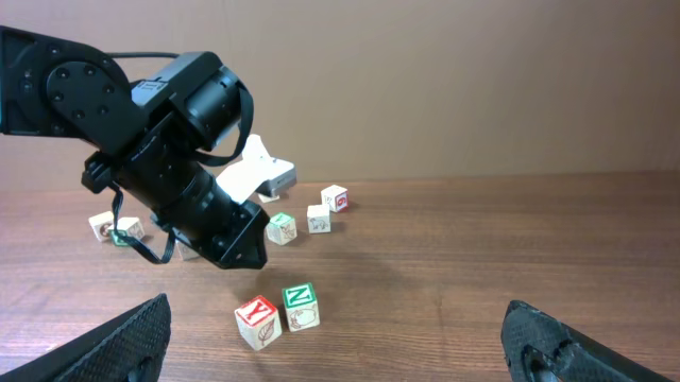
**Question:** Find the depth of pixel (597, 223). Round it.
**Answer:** Estimated at 46 centimetres.

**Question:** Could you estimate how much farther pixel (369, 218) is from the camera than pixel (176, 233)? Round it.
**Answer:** I'd say 18 centimetres.

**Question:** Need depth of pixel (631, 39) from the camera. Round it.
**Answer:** About 51 centimetres from the camera.

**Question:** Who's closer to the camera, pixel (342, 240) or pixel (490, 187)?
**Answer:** It looks like pixel (342, 240) is nearer.

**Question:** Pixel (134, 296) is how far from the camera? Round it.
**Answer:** Maybe 40 centimetres.

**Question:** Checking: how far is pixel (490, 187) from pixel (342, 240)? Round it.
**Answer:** roughly 28 centimetres

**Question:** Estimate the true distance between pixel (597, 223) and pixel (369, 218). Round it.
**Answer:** Somewhere around 31 centimetres.

